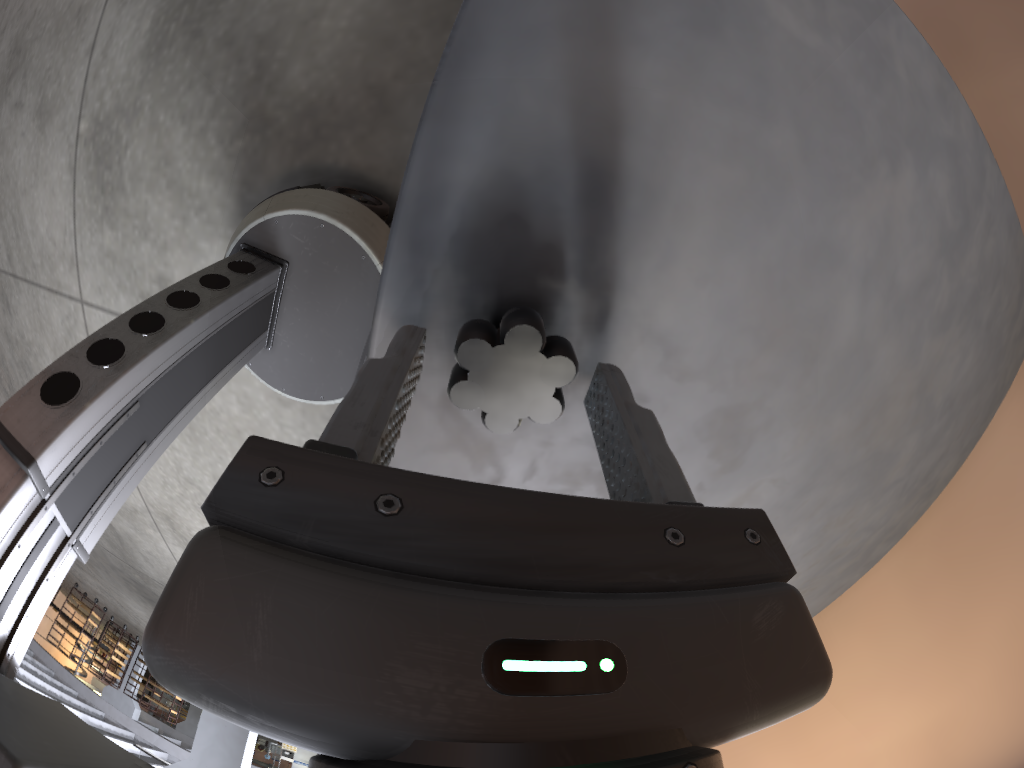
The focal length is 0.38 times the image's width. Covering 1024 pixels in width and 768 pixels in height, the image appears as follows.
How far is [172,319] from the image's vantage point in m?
0.42

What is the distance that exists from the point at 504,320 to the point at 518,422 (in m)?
0.04

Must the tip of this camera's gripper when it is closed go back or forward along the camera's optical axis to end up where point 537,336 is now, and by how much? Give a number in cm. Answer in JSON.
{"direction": "back", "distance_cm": 2.2}

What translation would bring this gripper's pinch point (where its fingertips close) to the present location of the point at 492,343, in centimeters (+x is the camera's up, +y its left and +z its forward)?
(0.7, 0.6, -2.0)

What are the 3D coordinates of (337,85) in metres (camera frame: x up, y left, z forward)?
(0.749, 0.438, 0.707)

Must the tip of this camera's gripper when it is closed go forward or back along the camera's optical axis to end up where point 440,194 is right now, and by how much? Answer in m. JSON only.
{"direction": "back", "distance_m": 0.022}

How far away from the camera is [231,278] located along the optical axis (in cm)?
57.5

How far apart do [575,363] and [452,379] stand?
0.04 meters

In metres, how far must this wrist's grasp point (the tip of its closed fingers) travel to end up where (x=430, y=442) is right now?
0.07

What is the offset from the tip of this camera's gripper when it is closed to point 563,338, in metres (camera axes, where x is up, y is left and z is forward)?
(0.010, -0.020, -0.008)

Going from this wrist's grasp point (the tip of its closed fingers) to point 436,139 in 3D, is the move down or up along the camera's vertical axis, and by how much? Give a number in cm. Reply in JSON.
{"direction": "up", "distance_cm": 8.1}

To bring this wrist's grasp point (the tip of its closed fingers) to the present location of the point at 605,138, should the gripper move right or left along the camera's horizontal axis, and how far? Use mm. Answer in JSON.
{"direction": "right", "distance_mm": 35}

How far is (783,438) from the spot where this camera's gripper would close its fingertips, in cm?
17.6

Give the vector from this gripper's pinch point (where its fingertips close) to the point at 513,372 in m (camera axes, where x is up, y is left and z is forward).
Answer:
(-0.003, -0.002, -0.015)

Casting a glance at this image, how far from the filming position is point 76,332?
3.262ft

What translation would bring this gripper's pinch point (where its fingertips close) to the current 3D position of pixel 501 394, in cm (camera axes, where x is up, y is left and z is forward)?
(-1.1, 0.3, -1.0)

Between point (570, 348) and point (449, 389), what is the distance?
1.84 inches

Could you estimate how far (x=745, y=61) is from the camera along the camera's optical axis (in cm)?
9.6

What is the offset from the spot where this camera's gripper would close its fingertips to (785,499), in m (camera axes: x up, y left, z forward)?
(-0.091, -0.200, 0.074)

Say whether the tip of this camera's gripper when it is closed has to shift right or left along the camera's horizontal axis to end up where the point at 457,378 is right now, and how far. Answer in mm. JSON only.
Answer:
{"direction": "left", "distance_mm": 19}
